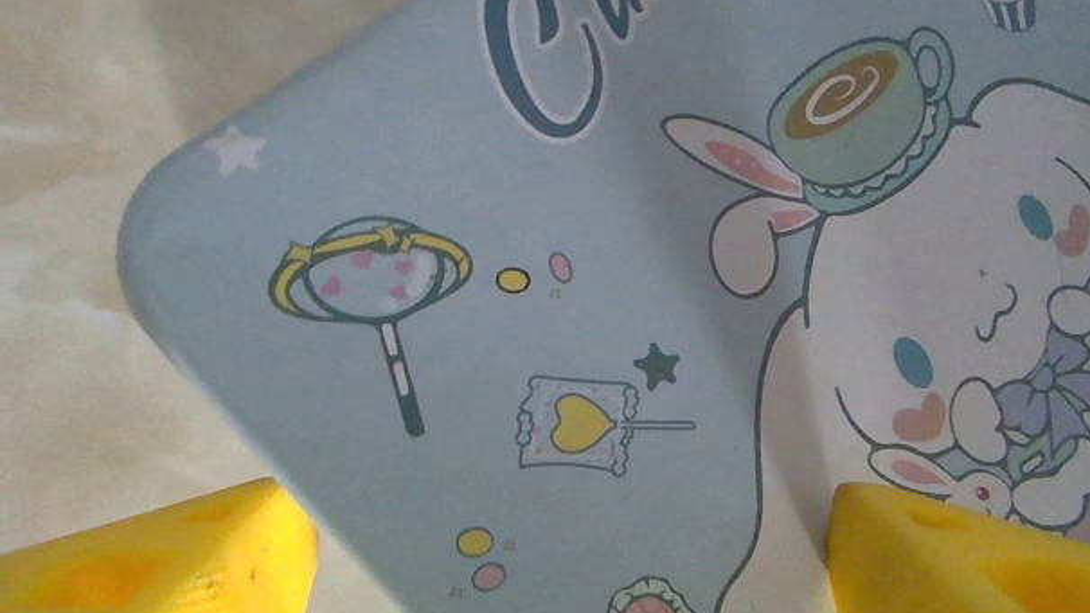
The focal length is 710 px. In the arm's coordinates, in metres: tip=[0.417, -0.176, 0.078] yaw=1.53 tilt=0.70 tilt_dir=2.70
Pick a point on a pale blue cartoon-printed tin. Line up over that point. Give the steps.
Pale blue cartoon-printed tin: pixel (592, 236)
Where the gripper would land: (569, 519)
Gap right in the image ≈ -0.001 m
Gap up in the image ≈ 0.036 m
Image right, in the arm's axes = (cos(yaw), sin(yaw)) = (cos(1.53), sin(1.53)) = (0.041, 0.999)
Image up, in the arm's axes = (-sin(yaw), cos(yaw)) = (-0.999, 0.041)
Move = gap right * image right + gap up * image up = -0.001 * (0.041, 0.999) + 0.036 * (-0.999, 0.041) = (-0.036, 0.000) m
Target = tip + move = (0.417, -0.176) + (-0.036, 0.000) = (0.381, -0.176) m
Distance to move = sqrt((-0.036)^2 + 0.000^2) = 0.036 m
Lined up before the move (within 0.02 m)? 0.036 >= 0.02, so no
